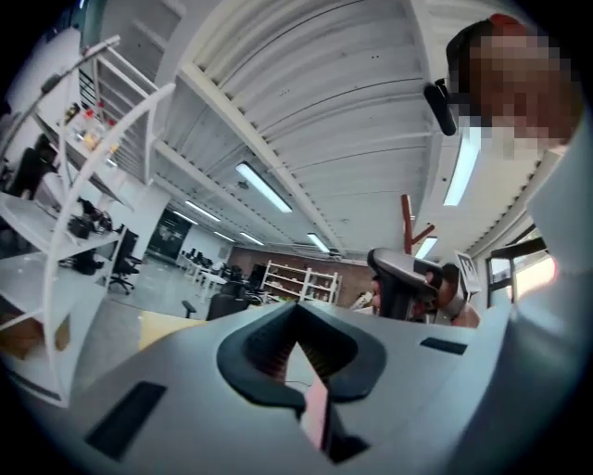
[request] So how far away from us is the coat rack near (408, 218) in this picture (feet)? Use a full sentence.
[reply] The camera is separated from the coat rack near (408, 218) by 1.4 ft.
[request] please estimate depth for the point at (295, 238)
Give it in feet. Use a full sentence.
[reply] The point at (295, 238) lies at roughly 17.0 ft from the camera.
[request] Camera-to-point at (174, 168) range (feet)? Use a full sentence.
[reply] The range from the camera to the point at (174, 168) is 8.6 ft.
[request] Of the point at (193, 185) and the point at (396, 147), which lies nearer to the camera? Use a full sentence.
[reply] Comparing how far the point at (193, 185) and the point at (396, 147) are from the camera, the nearer is the point at (396, 147).
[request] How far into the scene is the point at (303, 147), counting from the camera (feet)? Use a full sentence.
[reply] The distance from the camera to the point at (303, 147) comes out to 5.4 ft.
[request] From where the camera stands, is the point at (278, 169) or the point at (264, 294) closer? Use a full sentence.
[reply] Between the point at (278, 169) and the point at (264, 294), the one that comes first in depth is the point at (278, 169).
